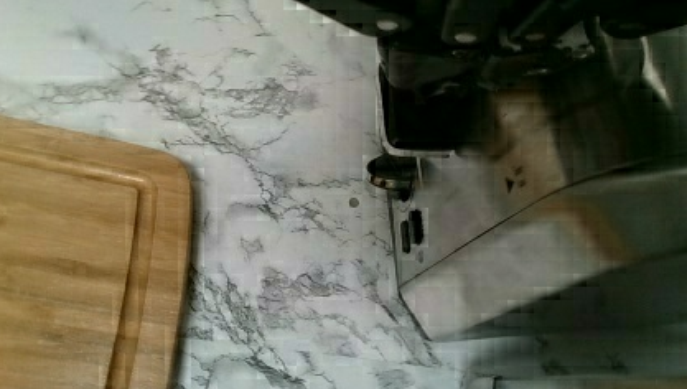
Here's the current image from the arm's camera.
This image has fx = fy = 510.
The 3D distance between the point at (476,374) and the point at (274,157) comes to seventeen centimetres.
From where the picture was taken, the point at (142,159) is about twenty-seven centimetres away.
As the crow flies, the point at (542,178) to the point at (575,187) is one centimetre.
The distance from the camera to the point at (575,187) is fourteen centimetres.
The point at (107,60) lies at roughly thirty centimetres from the camera.
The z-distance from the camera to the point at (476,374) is twenty-eight centimetres.
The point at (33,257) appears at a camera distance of twenty-four centimetres.
